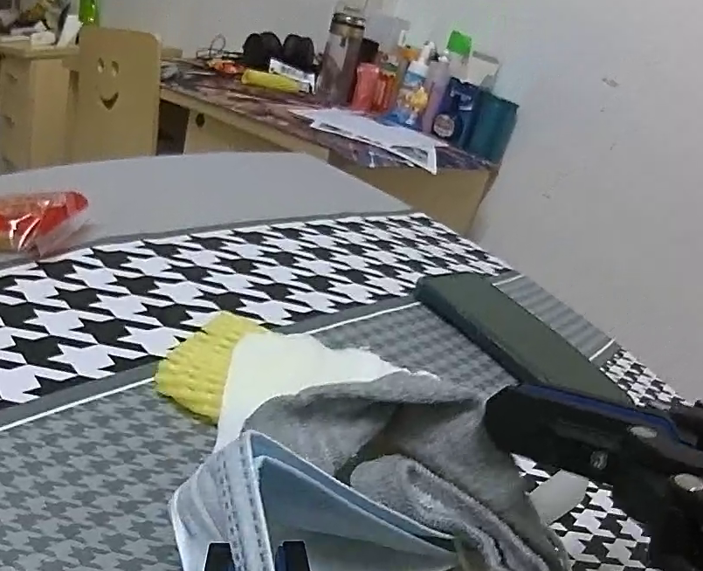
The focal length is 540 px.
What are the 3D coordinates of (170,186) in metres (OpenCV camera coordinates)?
(-0.146, -0.088, 0.430)

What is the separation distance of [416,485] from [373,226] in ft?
1.131

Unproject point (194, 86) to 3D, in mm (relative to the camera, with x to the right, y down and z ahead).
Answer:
(-276, -391, 950)

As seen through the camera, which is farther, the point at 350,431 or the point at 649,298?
the point at 649,298

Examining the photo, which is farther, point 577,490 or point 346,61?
point 346,61

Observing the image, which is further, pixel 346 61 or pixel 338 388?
pixel 346 61

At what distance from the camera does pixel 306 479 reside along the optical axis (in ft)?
0.384

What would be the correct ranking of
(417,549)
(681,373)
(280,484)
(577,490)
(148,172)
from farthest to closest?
(681,373) → (148,172) → (577,490) → (417,549) → (280,484)

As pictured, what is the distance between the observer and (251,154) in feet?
1.891

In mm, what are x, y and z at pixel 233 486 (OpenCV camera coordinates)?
(-24, 42, 105)

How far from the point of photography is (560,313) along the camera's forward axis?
45.1 centimetres

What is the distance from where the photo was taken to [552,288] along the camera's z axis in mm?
1143

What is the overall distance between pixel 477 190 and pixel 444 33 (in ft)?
1.304

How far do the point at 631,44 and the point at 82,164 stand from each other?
3.408 feet

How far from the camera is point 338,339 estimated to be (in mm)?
293

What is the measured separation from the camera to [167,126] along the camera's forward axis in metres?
1.024

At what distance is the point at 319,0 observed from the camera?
138.1 centimetres

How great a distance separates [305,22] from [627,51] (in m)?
0.869

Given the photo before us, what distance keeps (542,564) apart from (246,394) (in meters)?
0.127

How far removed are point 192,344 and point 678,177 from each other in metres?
1.047

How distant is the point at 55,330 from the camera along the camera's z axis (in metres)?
0.228

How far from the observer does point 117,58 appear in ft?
3.203

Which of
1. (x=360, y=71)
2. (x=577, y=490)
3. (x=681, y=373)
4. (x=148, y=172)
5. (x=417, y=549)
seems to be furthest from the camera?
(x=360, y=71)
